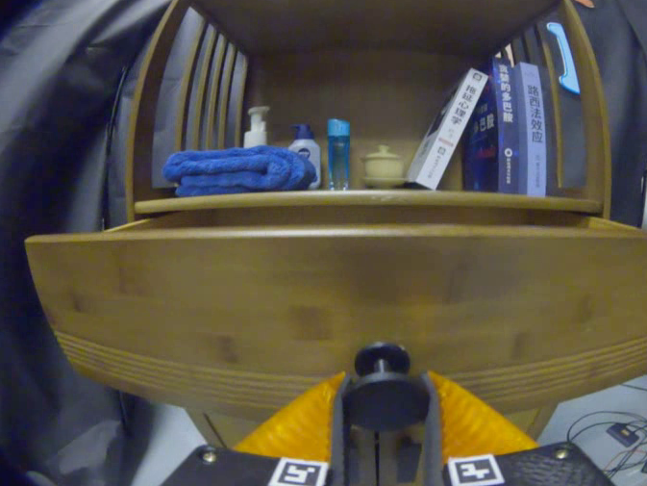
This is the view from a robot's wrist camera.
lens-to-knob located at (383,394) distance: 11 cm
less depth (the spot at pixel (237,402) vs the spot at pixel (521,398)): The spot at pixel (521,398)
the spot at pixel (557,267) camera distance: 12 cm
